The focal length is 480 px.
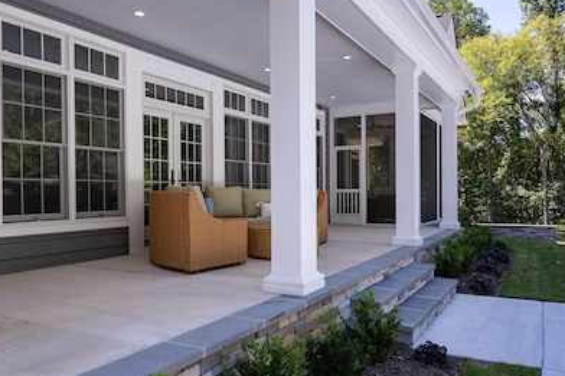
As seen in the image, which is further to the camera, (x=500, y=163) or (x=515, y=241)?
(x=500, y=163)

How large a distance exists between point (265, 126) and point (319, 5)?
4310 mm

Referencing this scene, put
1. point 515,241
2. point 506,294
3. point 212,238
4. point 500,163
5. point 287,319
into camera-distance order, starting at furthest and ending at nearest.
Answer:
point 500,163
point 515,241
point 506,294
point 212,238
point 287,319

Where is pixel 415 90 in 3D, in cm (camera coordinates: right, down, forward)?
(188, -138, 671)

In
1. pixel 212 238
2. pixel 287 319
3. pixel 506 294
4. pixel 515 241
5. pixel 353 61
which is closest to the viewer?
pixel 287 319

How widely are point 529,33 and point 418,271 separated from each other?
13.6 m

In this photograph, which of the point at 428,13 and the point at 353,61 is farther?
the point at 353,61

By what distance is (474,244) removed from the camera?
7735 millimetres

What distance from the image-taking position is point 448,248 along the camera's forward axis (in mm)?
6585

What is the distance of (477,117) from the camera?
16662 mm

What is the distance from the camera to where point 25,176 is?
5080 mm

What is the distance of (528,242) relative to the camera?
1037 cm

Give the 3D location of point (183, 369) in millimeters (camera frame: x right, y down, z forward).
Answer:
(-471, 871, 2309)

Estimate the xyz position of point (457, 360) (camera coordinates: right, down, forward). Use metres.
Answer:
(1.38, 1.36, 3.68)

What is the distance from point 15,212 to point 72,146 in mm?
950

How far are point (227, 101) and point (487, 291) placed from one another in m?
4.88

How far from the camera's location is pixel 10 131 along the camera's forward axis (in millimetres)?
4948

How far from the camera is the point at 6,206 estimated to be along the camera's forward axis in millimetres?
4906

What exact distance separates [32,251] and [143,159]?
185 centimetres

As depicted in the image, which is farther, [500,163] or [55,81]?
[500,163]

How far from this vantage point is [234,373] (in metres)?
2.62

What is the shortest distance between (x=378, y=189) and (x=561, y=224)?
9.56 m

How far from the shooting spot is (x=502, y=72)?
51.4ft
